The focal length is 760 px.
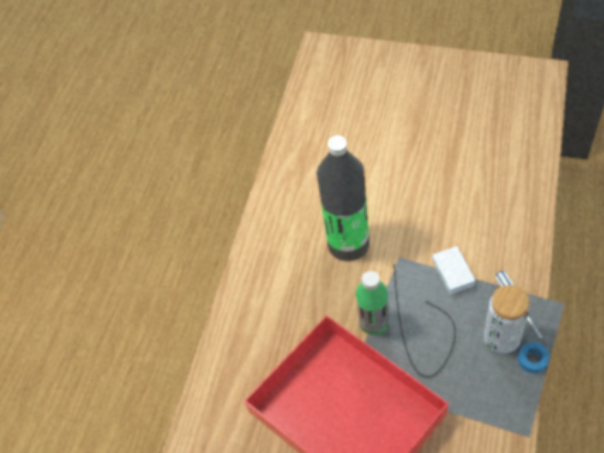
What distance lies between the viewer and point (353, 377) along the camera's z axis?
141.0 cm

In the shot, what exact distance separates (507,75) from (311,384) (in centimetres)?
90.7

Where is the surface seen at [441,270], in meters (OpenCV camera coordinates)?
(0.276, 0.087, 1.500)

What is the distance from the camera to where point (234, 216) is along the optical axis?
2.628 metres

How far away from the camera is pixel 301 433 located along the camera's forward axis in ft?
4.457

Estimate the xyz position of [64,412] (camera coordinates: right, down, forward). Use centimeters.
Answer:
(-68.5, 54.2, 228.3)

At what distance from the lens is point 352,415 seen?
136.6 centimetres

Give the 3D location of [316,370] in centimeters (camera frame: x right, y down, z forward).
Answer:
(2.7, 27.0, 142.7)

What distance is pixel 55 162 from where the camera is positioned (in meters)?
2.851

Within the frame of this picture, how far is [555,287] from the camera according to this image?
2330 mm

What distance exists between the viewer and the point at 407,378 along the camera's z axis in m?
1.359

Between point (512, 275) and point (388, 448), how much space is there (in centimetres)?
43.7

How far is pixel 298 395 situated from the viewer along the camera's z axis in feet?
4.599

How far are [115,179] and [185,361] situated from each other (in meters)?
0.778

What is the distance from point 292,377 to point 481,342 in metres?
0.365

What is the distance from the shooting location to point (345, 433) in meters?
1.348

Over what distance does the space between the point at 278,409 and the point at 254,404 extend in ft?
0.146
